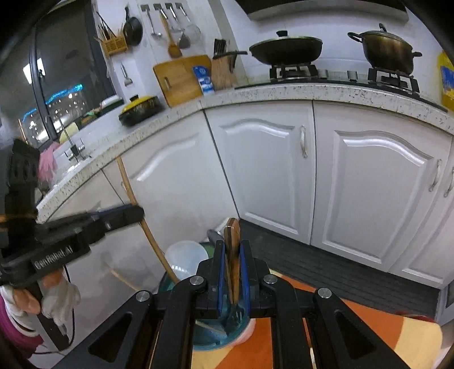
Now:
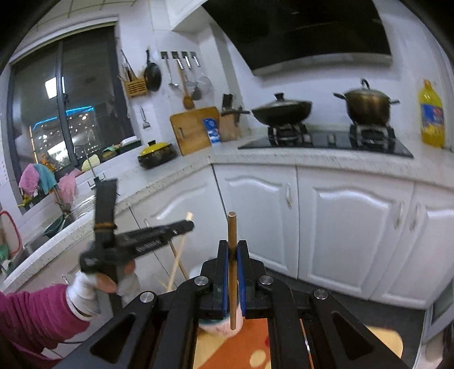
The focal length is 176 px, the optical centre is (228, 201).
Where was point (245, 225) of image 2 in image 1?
[247, 180]
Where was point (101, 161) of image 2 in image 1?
[80, 128]
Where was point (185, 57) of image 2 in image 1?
[169, 8]
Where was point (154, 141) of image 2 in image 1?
[136, 96]
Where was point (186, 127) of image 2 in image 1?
[173, 76]
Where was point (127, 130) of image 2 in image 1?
[108, 92]
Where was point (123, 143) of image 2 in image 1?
[102, 105]
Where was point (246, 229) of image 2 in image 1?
[248, 184]
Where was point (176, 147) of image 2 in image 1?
[162, 100]
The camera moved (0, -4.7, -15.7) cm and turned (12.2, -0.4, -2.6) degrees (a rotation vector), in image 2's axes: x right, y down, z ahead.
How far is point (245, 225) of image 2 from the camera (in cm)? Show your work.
Match in image 1: (247, 180)
Lens distortion: small
With the camera's turn undone = (247, 180) rotated by (-12.2, 0.4, 2.6) degrees = (248, 219)
Shift in y = 219 - 225 = -6 px, too small to triangulate
Estimated depth: about 95.1 cm
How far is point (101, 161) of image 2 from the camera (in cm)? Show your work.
Match in image 1: (80, 128)
Lens distortion: too large to triangulate
Estimated depth: about 91.5 cm
